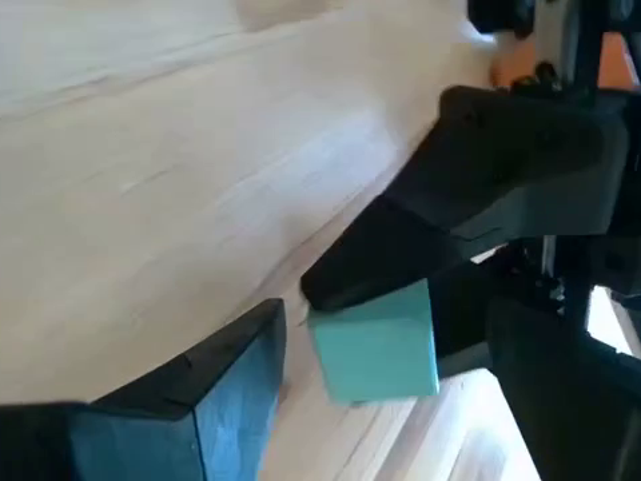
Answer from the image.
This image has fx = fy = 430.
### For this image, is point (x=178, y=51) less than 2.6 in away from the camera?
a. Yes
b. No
b

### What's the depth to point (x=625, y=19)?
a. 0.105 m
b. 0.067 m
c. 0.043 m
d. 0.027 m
a

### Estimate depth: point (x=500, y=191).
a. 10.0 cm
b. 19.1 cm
a

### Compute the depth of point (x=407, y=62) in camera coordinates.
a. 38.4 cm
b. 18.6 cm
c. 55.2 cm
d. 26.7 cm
d

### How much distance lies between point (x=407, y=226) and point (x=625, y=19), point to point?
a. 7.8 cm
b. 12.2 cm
a

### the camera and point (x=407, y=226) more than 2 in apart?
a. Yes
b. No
a

